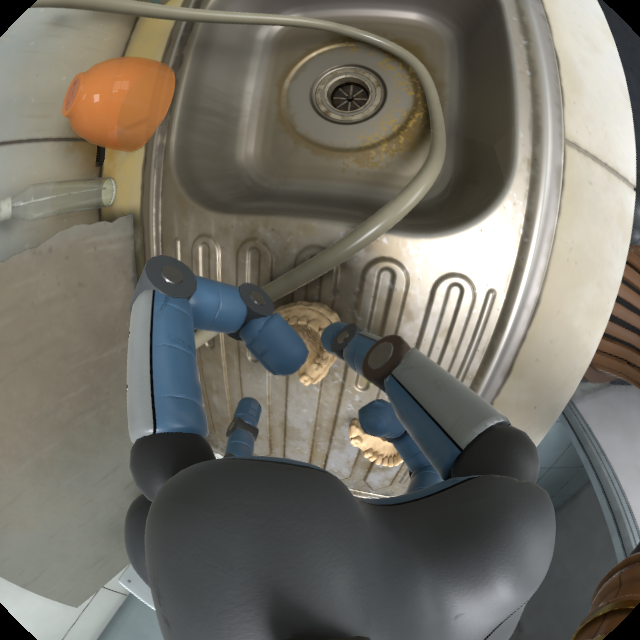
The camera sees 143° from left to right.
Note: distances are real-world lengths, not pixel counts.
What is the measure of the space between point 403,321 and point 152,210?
0.950 ft

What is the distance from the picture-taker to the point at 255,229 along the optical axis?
0.709ft

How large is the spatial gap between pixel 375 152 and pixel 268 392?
31.5 cm

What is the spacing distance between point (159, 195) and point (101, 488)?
0.444 meters

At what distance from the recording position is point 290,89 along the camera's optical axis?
9.87 inches

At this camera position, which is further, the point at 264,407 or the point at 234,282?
the point at 264,407

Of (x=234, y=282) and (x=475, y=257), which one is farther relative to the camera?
(x=234, y=282)

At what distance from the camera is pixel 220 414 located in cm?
32.9

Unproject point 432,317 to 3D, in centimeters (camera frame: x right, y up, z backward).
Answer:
(9.4, 0.2, -20.1)

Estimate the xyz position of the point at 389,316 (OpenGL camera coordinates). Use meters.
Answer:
(0.059, 0.003, -0.212)

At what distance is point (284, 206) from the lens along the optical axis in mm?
243

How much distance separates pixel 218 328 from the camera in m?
0.099

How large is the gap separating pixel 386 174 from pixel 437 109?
0.106m

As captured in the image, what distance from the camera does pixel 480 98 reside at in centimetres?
16.1

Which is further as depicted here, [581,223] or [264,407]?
[264,407]

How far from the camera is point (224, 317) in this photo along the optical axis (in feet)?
0.317

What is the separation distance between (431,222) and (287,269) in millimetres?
138

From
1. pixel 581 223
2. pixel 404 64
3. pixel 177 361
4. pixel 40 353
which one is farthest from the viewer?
pixel 404 64

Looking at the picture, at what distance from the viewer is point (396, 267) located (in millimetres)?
195

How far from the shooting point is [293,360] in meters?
0.109

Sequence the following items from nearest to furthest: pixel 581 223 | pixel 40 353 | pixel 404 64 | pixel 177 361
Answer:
pixel 177 361
pixel 581 223
pixel 40 353
pixel 404 64

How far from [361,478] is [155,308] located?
13.70 inches

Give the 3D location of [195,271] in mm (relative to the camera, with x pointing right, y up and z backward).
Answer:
(-132, 51, -248)
